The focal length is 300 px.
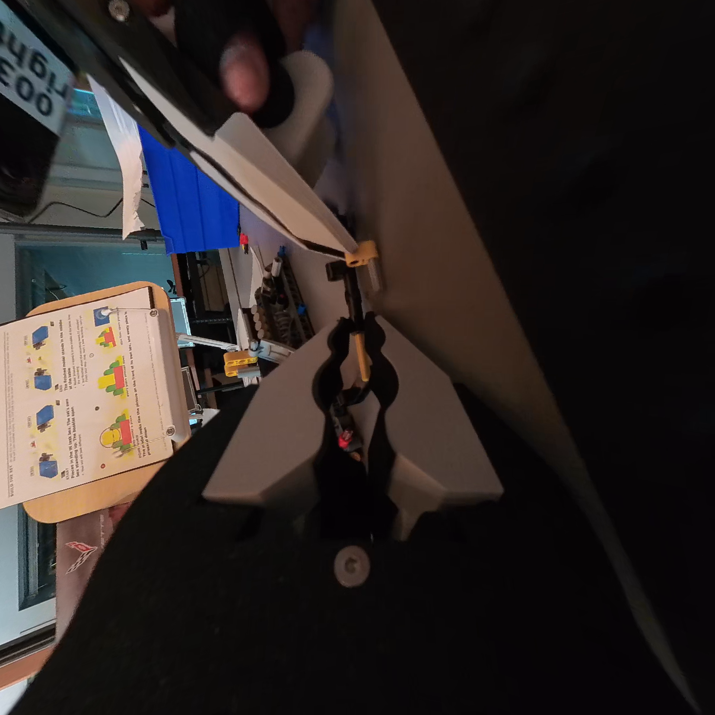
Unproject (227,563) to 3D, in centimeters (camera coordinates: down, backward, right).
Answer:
(3.4, -5.0, -2.2)

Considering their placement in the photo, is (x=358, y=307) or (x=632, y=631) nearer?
(x=632, y=631)

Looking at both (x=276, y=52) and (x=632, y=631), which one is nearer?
(x=632, y=631)

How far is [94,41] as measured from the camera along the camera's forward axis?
10.6cm

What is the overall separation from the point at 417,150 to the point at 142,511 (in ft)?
0.441

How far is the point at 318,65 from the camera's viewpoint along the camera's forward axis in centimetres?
12.1

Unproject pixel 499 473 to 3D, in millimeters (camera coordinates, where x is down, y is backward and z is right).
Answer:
(27, -69, 33)

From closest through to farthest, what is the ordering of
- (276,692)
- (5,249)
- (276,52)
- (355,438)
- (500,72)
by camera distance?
(276,692)
(500,72)
(276,52)
(355,438)
(5,249)

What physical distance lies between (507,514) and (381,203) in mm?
125

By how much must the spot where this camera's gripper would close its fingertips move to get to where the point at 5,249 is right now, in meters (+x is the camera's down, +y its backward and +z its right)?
(-1.191, -3.201, -3.940)

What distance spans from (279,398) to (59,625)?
470 mm

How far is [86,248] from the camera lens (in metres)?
3.806

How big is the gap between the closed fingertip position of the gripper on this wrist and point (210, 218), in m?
0.385

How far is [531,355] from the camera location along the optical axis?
83mm

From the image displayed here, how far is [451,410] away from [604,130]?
0.065m

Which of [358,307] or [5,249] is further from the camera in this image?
[5,249]

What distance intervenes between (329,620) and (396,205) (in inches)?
5.16

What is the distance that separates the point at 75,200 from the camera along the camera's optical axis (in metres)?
3.885

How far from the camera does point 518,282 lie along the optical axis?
2.55 inches

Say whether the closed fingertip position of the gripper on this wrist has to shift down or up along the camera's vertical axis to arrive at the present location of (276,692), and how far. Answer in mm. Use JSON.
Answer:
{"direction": "down", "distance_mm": 57}

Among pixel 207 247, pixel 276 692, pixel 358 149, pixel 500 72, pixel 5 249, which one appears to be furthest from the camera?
pixel 5 249

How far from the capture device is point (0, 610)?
8.299 ft

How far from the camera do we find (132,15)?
9.3 cm

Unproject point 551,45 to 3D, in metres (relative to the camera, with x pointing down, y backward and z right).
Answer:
(-0.053, -0.051, 0.033)

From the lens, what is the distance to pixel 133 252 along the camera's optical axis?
3.957 meters

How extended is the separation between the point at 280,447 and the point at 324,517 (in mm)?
101

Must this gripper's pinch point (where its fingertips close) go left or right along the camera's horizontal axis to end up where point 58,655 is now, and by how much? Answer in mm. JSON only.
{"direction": "left", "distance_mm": 43}
